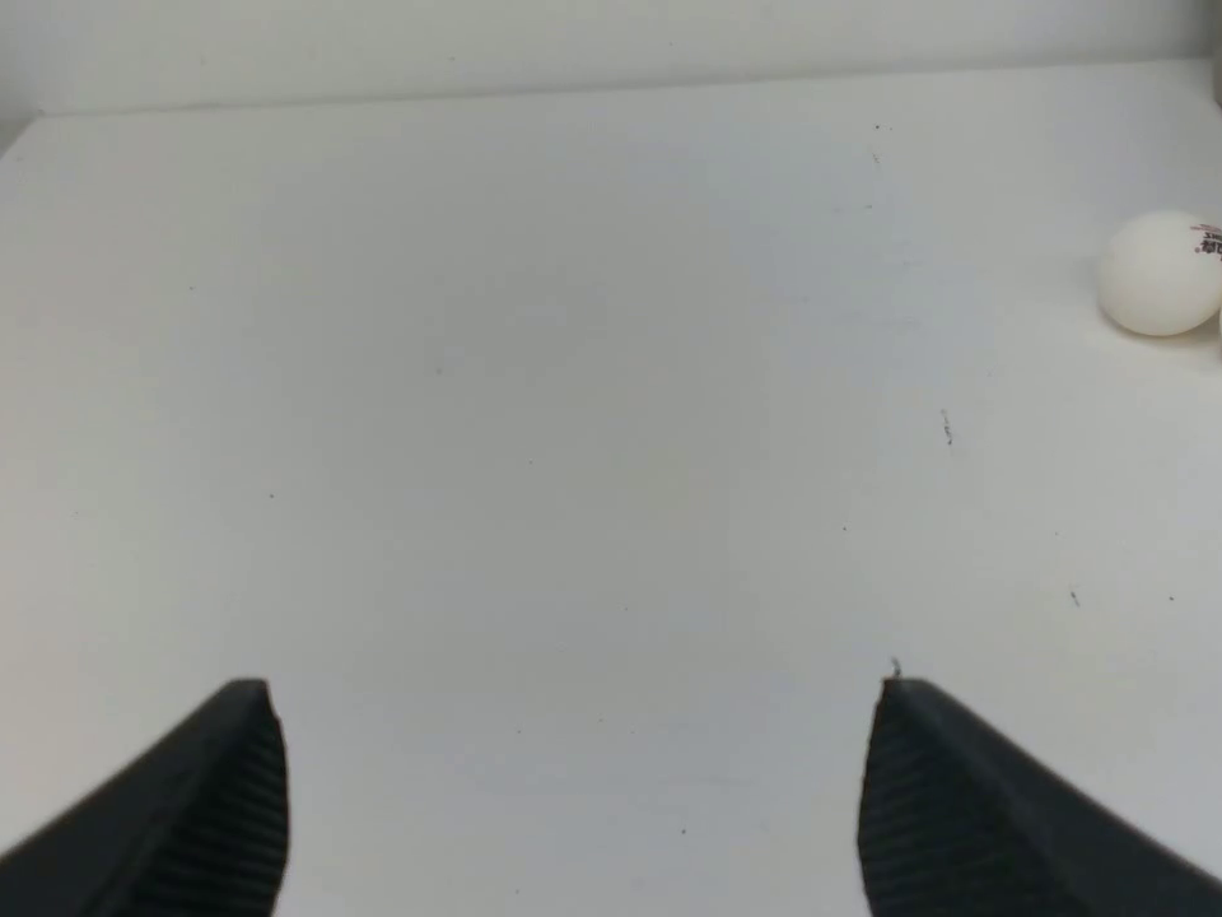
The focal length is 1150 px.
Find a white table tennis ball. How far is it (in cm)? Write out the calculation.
Pixel: (1171, 259)
Edges: (1166, 212), (1166, 334)
Size in the image = 334 − 212 = 122 px
Physical size ≈ 3.8 cm
Distance = focal length × physical size / size in the image = 1150 × 3.8 / 122 = 35.8 cm
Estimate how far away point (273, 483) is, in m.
0.349
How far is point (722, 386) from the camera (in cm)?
37.4
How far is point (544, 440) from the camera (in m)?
0.359
